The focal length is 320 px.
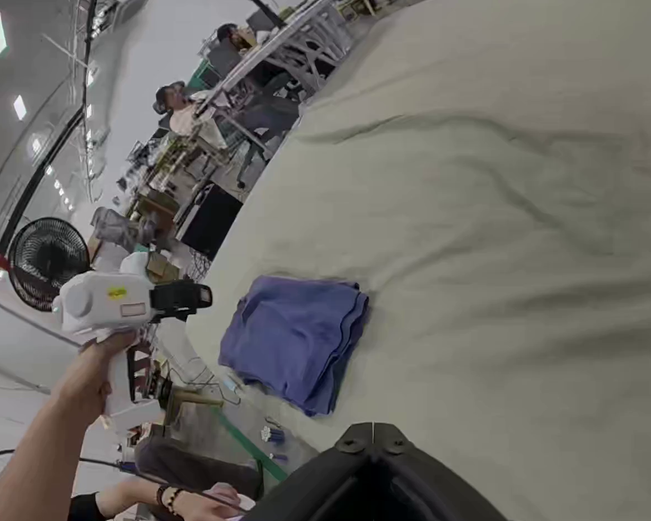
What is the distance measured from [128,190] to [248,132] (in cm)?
407.1

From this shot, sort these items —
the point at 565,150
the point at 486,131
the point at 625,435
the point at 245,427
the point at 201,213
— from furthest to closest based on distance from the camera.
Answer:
the point at 201,213 → the point at 245,427 → the point at 486,131 → the point at 565,150 → the point at 625,435

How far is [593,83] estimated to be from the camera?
0.287 m

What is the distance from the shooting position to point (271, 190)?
0.792 metres

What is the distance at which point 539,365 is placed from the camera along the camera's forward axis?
0.214 metres

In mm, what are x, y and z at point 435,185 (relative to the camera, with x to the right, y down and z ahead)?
(146, -103, 401)

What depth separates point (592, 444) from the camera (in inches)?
5.96

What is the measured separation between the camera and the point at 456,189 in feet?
1.222

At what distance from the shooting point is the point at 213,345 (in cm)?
63.8

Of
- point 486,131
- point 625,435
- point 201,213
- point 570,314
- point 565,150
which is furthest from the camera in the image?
point 201,213

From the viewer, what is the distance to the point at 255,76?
7.253 ft

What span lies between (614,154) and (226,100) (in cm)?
241.7

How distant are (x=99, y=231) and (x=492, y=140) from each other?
159.37 inches

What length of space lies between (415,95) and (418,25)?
19.93 inches

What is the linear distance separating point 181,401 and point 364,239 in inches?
47.06

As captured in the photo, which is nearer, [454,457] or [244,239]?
[454,457]

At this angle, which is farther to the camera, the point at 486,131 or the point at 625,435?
the point at 486,131

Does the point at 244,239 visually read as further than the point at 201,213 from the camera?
No

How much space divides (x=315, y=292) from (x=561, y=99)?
0.444 meters

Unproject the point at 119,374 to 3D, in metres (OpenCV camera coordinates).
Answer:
(-0.256, 0.130, 0.320)

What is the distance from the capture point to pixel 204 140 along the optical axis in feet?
7.644

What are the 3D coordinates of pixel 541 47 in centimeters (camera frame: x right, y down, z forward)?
(36.2, -39.6, 39.0)

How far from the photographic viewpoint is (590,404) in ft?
0.549
